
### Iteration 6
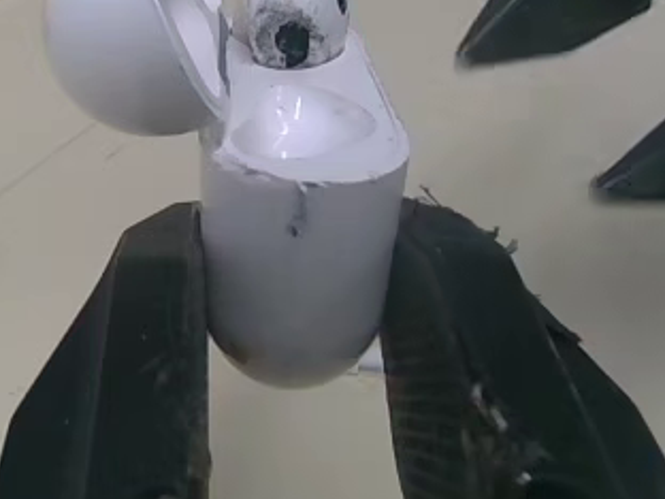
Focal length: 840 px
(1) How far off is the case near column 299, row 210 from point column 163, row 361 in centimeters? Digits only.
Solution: 1.8

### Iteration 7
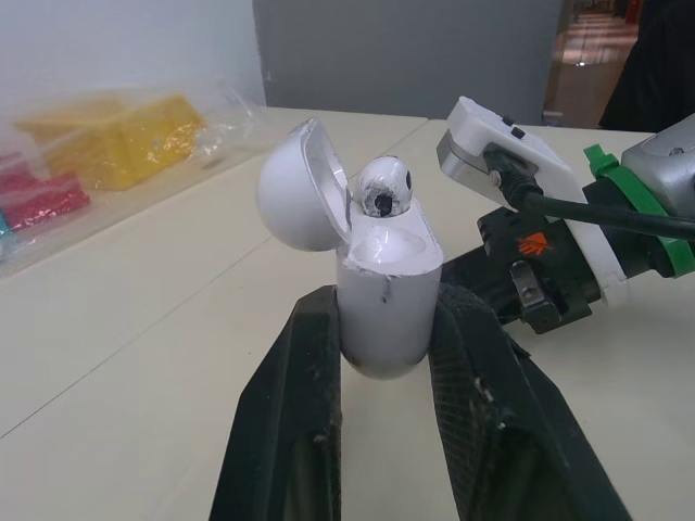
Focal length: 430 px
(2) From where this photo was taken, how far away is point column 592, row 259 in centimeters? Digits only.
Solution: 16.8
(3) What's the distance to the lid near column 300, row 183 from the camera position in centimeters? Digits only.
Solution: 7.2
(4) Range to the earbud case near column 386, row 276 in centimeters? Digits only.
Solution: 7.4
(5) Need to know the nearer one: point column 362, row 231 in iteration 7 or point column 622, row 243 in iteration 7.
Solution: point column 362, row 231 in iteration 7
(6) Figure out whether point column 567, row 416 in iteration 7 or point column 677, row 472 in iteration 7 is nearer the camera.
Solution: point column 567, row 416 in iteration 7
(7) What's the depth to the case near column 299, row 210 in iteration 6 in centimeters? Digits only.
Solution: 7.5
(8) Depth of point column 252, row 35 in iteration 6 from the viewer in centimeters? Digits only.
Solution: 8.1
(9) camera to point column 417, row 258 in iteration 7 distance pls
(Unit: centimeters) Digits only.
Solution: 7.6
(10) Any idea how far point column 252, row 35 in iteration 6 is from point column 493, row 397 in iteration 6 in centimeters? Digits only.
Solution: 4.0
